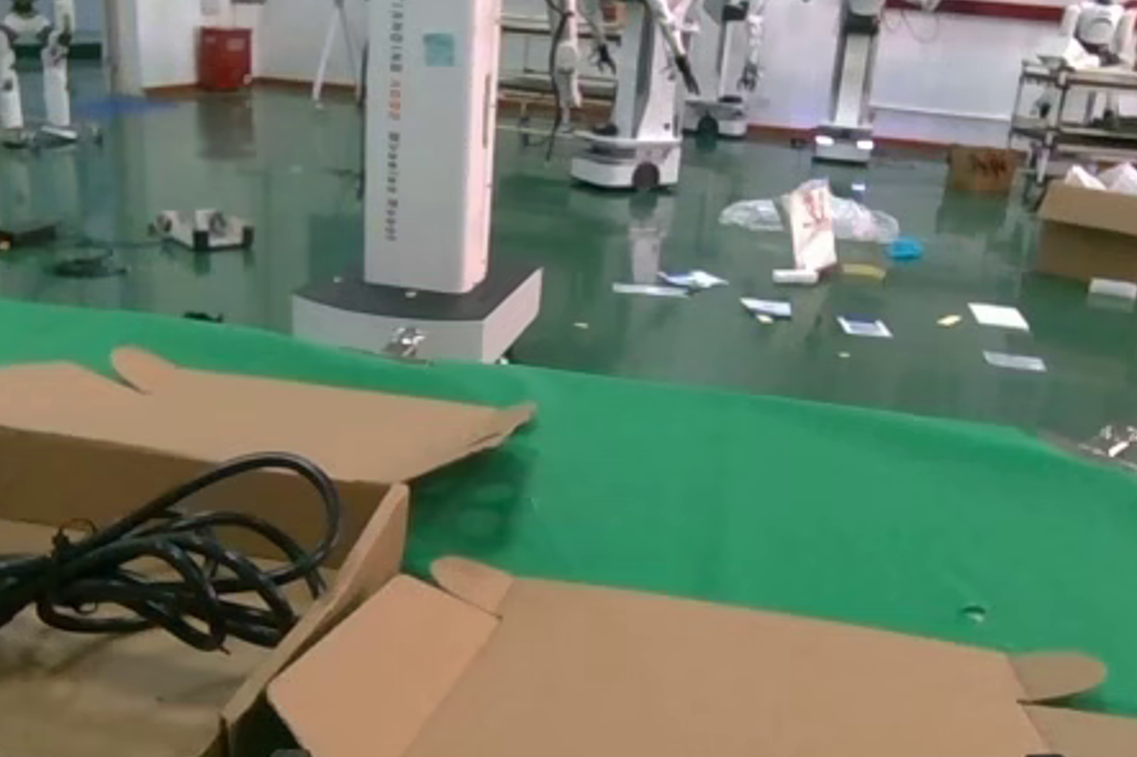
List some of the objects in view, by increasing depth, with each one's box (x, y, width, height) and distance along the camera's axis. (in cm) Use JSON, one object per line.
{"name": "clear plastic bag", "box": [719, 198, 182, 46], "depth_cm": 488.2}
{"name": "red bin", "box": [198, 26, 54, 66], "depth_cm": 689.9}

